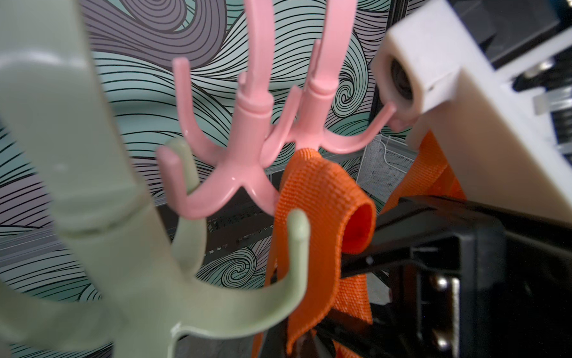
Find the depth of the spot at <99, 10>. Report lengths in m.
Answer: About 0.31 m from the camera.
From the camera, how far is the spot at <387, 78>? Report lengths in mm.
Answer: Approximately 93 mm.
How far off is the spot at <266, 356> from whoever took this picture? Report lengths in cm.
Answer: Somewhere near 6 cm.
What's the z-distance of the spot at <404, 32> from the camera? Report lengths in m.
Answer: Around 0.08 m.
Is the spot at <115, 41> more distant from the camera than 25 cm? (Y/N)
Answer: Y.
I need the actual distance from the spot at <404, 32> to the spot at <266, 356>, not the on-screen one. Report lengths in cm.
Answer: Estimated: 11 cm.
